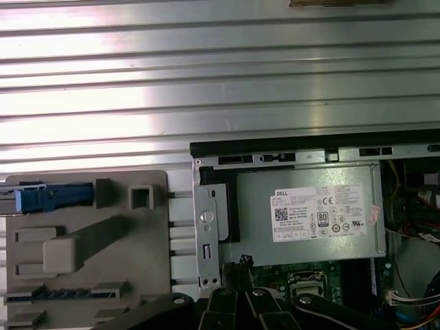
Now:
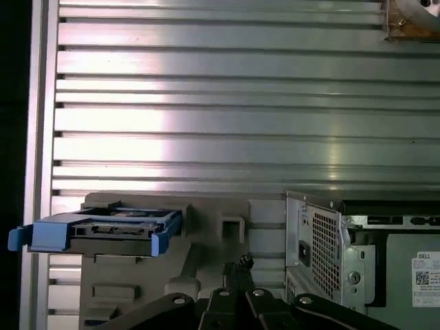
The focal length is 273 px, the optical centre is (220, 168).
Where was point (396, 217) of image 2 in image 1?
[246, 156]
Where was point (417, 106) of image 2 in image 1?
[326, 68]
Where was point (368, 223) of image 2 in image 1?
[219, 163]
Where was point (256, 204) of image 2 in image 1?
[175, 174]
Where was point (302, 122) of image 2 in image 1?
[214, 91]
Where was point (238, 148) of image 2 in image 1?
[153, 121]
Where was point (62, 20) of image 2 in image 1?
out of view
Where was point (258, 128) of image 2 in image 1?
[171, 101]
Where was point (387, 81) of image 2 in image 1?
[295, 46]
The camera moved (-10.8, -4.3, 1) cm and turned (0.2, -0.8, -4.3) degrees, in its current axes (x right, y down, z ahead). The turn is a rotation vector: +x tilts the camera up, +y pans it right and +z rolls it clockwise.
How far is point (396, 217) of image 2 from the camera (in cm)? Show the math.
Match in image 1: (246, 156)
Lens distortion: small
Corrected for the turn = (246, 156) rotated by (-0.2, 0.8, 4.3) degrees = (251, 159)
Shift in x = 251 - 396 = -145 px
Pixels from centre = 251 - 220 = 31 px
Depth = (focal length × move right - pixels from centre × move ahead) / shift = (273 × (-10.8) - 31 × 1) / (-145) = (-2948.4 - 31) / (-145) = -2979.4 / (-145) = 20.5 cm
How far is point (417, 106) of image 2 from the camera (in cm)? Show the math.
Match in image 1: (326, 68)
Lens distortion: small
Corrected for the turn = (326, 68) rotated by (-0.2, 0.8, 4.3) degrees = (337, 77)
Shift in x = 337 - 417 = -80 px
Pixels from centre = 337 - 220 = 117 px
Depth = (focal length × move right - pixels from centre × move ahead) / shift = (273 × (-10.8) - 117 × 1) / (-80) = (-2948.4 - 117) / (-80) = -3065.4 / (-80) = 38.3 cm
